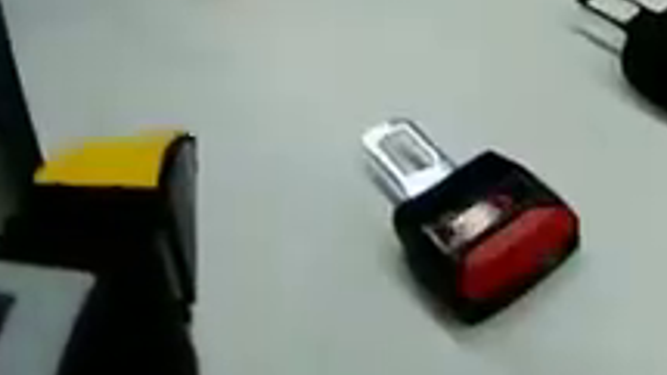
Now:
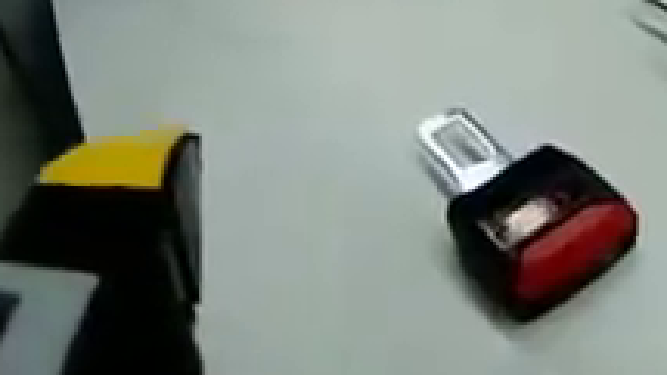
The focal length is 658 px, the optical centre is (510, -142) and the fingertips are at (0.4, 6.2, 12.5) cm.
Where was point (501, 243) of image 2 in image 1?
[445, 247]
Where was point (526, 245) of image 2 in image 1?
[470, 248]
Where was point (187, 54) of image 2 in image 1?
[136, 68]
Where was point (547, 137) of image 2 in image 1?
[488, 144]
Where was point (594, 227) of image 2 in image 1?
[536, 230]
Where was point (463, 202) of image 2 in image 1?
[409, 208]
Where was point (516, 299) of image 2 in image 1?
[463, 301]
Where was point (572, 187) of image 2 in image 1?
[514, 191]
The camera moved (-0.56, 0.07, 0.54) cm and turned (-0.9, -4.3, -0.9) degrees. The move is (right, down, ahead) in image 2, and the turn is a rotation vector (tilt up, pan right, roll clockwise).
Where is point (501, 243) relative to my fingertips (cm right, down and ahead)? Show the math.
In image 1: (445, 247)
Lens distortion: too large to triangulate
Estimated depth ≈ 17.1 cm
Right of the camera ≈ -0.3 cm
Down from the camera ≈ 11.4 cm
From the fingertips = (right, down, depth) − fingertips = (-0.3, 11.4, 17.1) − (0.4, 6.2, 12.5) = (-0.7, 5.2, 4.6) cm
Between the fingers? no
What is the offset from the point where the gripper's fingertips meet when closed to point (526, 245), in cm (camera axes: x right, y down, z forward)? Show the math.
In image 1: (470, 248)
Lens distortion: too large to triangulate
Estimated depth ≈ 16.9 cm
Right of the camera ≈ 0.5 cm
Down from the camera ≈ 11.4 cm
From the fingertips = (right, down, depth) − fingertips = (0.5, 11.4, 16.9) − (0.4, 6.2, 12.5) = (0.1, 5.2, 4.4) cm
Between the fingers? no
